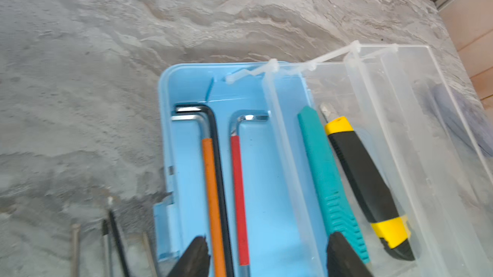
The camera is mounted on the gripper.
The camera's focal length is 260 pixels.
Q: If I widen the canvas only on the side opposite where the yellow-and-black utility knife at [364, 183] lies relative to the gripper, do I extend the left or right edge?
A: left
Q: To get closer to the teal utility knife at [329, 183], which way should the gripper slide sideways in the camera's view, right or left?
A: right
